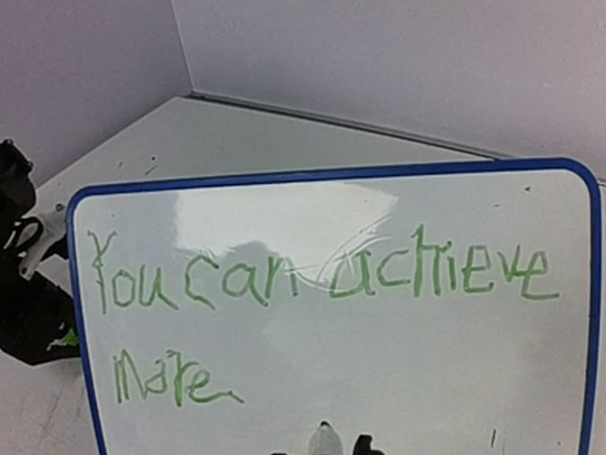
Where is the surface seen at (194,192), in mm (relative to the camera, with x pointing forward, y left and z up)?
(283, 59, 19)

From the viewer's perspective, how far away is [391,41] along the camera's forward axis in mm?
638

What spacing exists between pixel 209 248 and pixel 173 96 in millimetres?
688

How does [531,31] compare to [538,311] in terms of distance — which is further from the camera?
[531,31]

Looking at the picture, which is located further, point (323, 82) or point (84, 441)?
point (323, 82)

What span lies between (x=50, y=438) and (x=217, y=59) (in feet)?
2.136

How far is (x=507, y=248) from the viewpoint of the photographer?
0.806 ft

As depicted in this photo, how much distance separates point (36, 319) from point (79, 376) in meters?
0.085

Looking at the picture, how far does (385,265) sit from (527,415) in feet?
0.364

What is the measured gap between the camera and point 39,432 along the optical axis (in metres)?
0.391

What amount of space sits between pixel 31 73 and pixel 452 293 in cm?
67.1

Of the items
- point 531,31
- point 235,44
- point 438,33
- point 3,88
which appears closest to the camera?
point 531,31

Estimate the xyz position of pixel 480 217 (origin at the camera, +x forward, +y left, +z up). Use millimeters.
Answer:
(248, -85, 5)

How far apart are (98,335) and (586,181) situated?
0.289 metres

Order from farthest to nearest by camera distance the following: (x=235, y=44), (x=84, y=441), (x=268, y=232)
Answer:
(x=235, y=44)
(x=84, y=441)
(x=268, y=232)

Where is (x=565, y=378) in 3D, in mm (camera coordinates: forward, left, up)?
(243, -133, -79)

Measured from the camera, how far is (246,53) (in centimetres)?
80.1

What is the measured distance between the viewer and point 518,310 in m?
0.247

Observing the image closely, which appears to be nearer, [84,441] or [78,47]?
[84,441]

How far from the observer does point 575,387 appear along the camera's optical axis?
0.795 ft

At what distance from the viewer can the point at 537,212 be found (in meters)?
0.241

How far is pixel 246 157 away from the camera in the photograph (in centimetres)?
69.1

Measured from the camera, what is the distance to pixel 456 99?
0.631 meters
